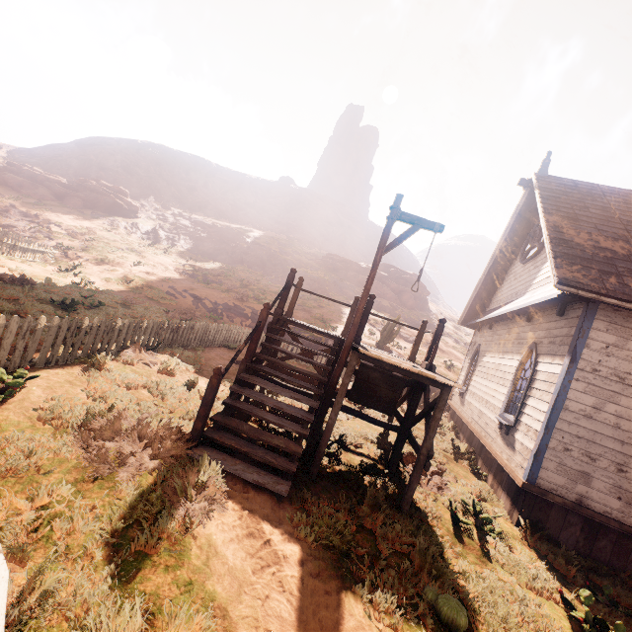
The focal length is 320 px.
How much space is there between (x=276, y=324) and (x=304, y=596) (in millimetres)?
5019

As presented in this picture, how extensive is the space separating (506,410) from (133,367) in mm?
9963

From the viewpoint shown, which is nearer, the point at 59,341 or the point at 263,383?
the point at 263,383

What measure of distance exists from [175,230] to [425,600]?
48.7 metres

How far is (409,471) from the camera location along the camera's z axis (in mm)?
6766

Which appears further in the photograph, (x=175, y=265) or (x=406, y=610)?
(x=175, y=265)

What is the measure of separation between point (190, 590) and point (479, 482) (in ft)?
26.4

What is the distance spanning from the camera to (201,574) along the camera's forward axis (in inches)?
118

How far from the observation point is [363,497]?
17.9ft

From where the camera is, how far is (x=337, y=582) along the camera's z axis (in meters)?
3.48

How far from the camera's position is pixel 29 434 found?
4.01 m

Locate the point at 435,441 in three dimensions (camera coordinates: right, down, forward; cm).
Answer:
(401, 421, 1055)

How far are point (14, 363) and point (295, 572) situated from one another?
19.1 ft

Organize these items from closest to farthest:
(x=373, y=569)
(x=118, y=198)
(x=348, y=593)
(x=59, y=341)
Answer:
(x=348, y=593), (x=373, y=569), (x=59, y=341), (x=118, y=198)

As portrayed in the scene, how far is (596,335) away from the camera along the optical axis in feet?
21.0

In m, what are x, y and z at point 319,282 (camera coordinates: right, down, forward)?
(0.44, -4.19, 40.03)

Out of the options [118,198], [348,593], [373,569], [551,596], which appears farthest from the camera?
[118,198]

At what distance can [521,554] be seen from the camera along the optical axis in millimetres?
5305

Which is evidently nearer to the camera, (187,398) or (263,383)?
(263,383)

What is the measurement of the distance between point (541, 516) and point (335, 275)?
39988 mm

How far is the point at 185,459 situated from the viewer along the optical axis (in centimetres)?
446

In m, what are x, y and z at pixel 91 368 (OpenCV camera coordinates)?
(-4.54, 1.07, 6.39)

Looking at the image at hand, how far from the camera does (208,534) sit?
3.42 meters
